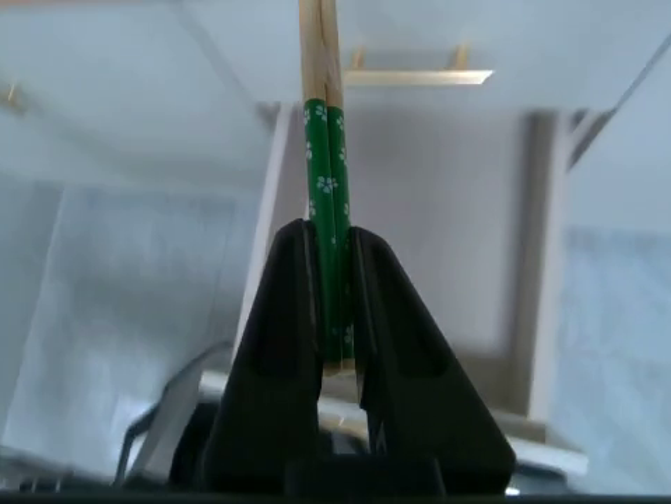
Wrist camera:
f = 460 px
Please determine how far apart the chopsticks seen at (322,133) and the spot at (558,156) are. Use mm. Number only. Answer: 512
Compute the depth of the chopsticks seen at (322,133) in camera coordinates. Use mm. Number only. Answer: 136
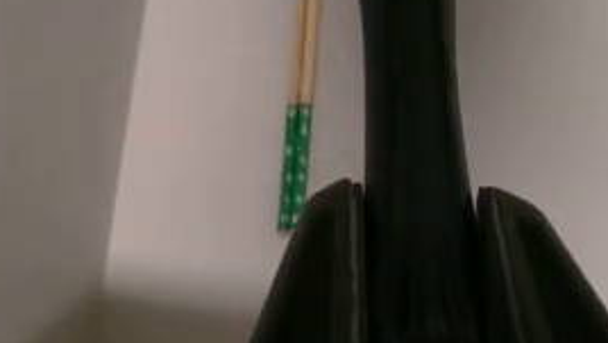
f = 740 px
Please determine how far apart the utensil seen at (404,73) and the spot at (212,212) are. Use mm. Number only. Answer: 300
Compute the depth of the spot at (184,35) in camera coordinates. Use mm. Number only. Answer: 455
